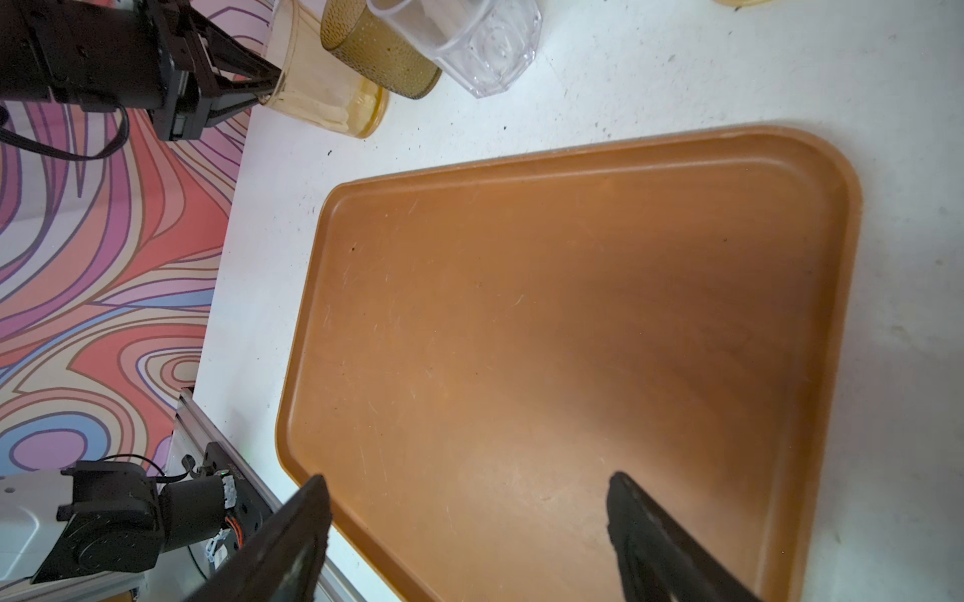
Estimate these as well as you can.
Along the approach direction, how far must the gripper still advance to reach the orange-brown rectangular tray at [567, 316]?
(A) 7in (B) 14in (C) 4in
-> (C)
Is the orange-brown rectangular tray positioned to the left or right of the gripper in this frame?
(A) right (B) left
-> (A)
